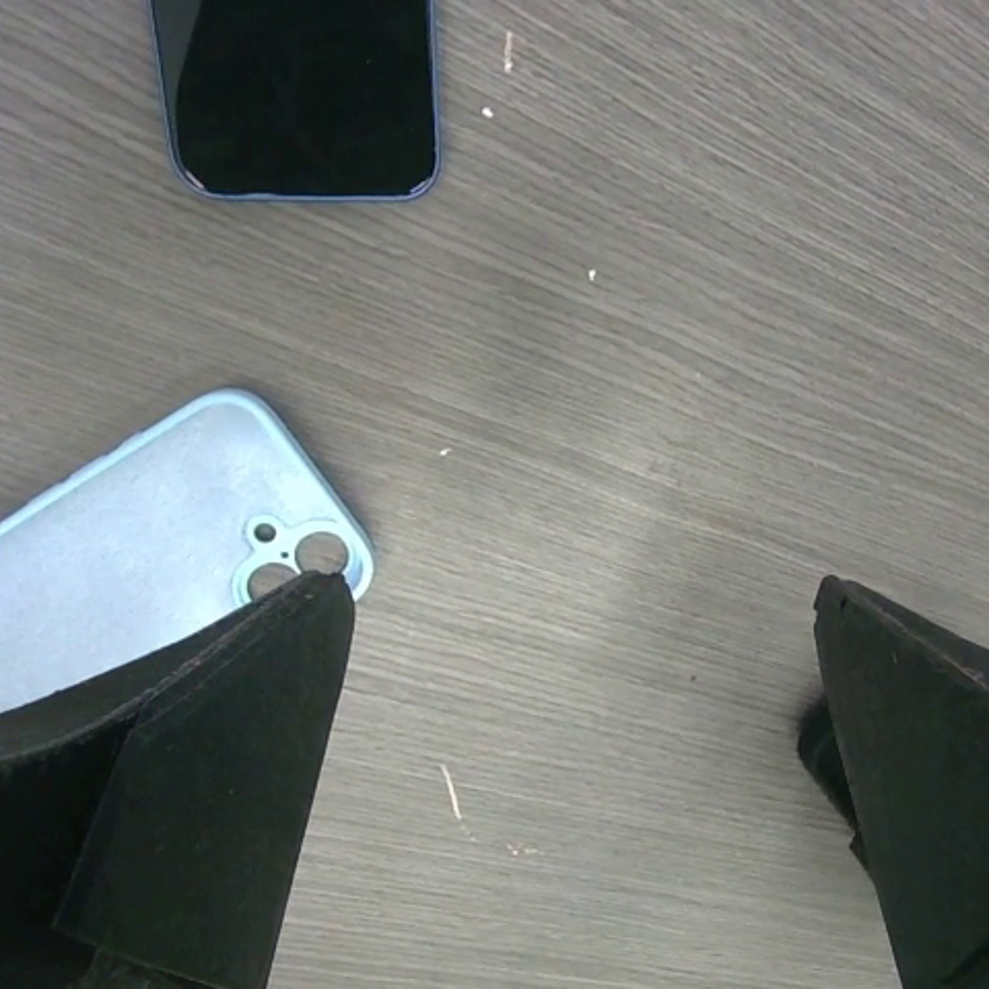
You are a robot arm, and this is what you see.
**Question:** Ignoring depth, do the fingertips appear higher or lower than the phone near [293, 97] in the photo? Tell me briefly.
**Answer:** The fingertips are lower in the photo.

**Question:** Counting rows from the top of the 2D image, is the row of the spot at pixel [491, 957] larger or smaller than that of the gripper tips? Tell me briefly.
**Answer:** The row number is larger for the spot at pixel [491, 957].

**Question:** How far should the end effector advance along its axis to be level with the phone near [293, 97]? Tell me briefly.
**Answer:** 13.9cm.

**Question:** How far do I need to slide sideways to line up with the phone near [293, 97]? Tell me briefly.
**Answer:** For the phone near [293, 97]: 7.8cm to the left.

